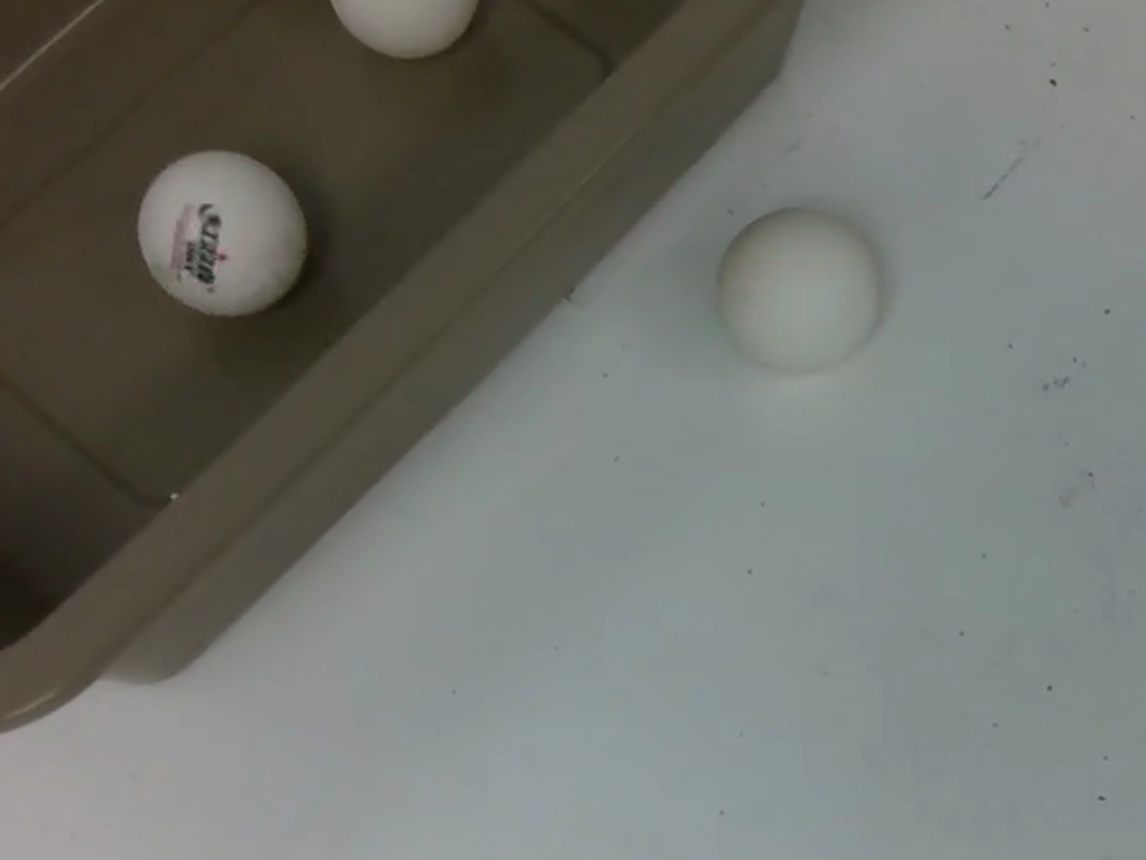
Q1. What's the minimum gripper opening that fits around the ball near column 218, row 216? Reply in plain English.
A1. 40 millimetres wide.

